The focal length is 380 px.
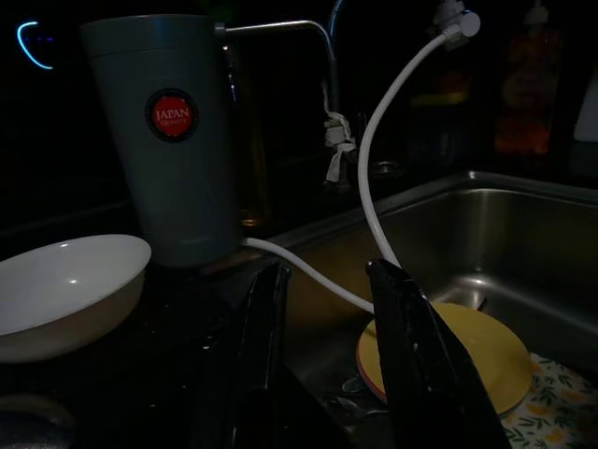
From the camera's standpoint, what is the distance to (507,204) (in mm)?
636

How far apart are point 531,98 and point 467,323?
16.25 inches

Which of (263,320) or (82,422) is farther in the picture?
(82,422)

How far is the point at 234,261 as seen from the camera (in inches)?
18.60

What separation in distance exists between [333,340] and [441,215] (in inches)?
10.84

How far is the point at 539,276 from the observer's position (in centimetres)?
62.3

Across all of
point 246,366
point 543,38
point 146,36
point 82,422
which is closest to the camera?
point 246,366

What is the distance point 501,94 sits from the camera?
68.7 cm

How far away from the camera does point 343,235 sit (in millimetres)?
549

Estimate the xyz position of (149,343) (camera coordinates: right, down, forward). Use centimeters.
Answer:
(-11.7, 9.3, 29.1)

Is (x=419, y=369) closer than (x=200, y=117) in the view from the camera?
Yes

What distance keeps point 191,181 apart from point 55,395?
0.700ft

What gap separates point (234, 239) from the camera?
1.454 feet

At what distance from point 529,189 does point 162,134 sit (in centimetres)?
57.7

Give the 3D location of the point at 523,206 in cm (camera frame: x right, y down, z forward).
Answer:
(36.7, -2.8, 62.0)

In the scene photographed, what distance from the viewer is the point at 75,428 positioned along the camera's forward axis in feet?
0.740

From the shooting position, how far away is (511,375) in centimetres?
47.7

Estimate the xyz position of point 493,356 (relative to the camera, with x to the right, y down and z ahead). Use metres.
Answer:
(0.261, 0.181, 0.510)

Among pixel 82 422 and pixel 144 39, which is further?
pixel 144 39

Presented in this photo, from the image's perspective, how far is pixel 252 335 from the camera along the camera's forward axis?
7.6 centimetres

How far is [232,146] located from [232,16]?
168mm

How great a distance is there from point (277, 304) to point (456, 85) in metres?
0.691

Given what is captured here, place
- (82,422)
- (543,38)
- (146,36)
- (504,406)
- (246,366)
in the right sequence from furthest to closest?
(543,38) → (504,406) → (146,36) → (82,422) → (246,366)
